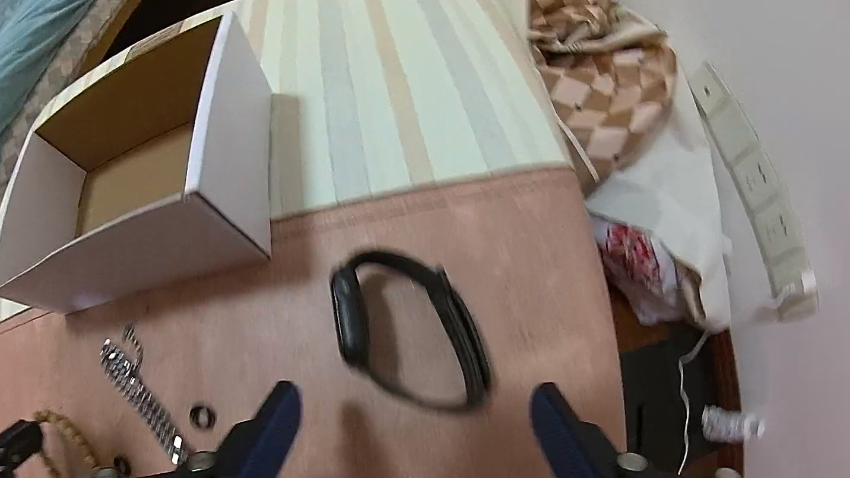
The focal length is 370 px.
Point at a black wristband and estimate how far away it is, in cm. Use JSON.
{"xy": [350, 311], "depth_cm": 13.2}
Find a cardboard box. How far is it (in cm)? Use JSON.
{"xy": [142, 185], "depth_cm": 18.1}
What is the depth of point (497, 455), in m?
0.142
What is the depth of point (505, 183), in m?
0.173
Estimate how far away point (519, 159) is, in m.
0.176
